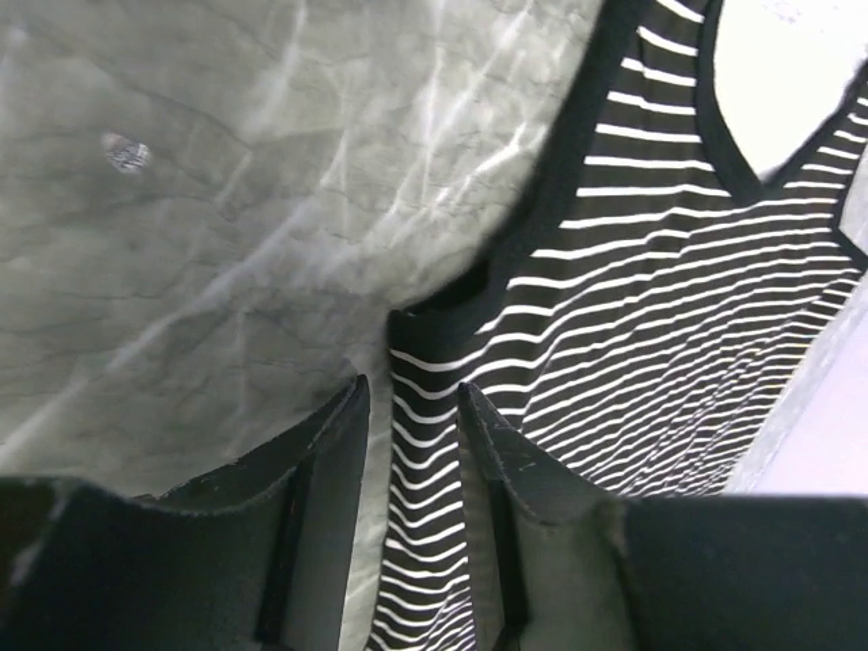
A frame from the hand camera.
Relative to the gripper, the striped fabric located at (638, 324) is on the right.
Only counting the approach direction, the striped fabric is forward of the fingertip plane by 0.072 m.
